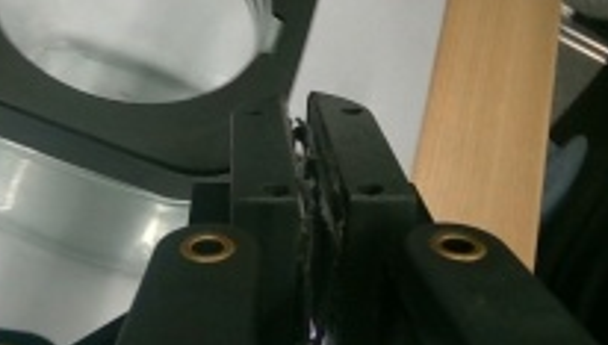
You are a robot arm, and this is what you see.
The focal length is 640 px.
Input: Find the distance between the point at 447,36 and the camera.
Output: Approx. 27.2 cm.
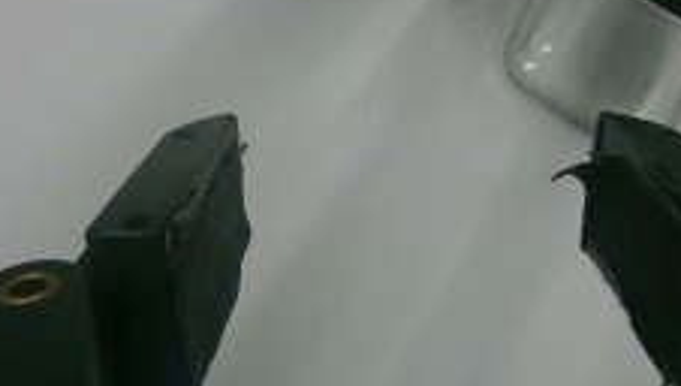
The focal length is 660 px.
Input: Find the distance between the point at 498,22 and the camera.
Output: Approx. 24.3 cm.
